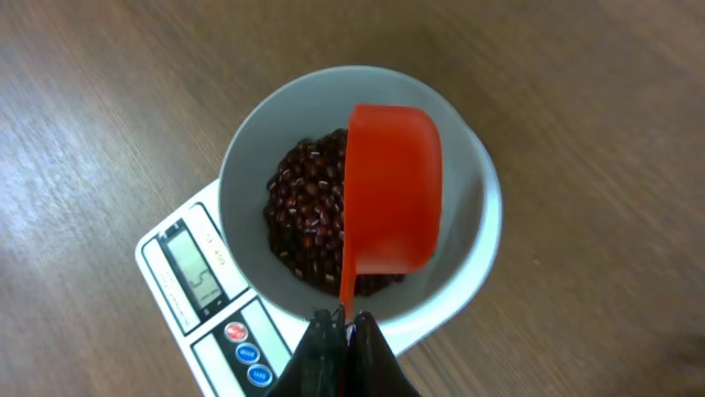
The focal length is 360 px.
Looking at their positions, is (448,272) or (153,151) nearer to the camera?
(448,272)

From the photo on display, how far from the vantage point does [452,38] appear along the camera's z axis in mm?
267

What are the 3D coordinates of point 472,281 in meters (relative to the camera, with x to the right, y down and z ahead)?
(0.067, 0.046, 0.196)

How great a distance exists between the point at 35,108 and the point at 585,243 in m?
0.427

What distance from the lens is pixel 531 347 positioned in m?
0.214

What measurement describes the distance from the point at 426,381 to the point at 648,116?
22.7 cm

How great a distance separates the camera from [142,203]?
26.3 cm

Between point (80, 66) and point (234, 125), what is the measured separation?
153mm

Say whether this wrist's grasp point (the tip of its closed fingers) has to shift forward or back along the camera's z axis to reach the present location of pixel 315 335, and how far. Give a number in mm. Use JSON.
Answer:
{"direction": "back", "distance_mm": 17}

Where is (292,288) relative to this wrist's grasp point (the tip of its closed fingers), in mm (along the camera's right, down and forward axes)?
(-27, 9, 77)

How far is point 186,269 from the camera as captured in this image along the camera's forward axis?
9.03 inches

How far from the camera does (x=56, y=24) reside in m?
0.311

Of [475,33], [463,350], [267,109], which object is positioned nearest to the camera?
[267,109]

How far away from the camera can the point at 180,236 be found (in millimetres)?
234

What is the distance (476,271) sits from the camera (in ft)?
0.636

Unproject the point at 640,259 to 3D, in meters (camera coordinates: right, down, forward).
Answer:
(0.180, 0.038, 0.218)

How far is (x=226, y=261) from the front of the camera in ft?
0.735

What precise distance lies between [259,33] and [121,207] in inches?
6.74

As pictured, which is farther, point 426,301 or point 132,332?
point 132,332

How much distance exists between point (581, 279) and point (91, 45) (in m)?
0.414

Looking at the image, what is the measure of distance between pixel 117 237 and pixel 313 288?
0.171 metres

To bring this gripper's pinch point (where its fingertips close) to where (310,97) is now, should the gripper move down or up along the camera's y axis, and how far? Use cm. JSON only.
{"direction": "up", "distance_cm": 8.6}

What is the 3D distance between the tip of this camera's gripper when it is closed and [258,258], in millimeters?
87

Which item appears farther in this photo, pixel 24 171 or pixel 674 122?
pixel 24 171

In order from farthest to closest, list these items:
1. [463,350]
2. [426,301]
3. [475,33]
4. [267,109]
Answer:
[475,33]
[463,350]
[267,109]
[426,301]

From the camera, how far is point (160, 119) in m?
0.278

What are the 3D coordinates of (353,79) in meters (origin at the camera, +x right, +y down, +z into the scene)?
(0.002, -0.058, 0.175)
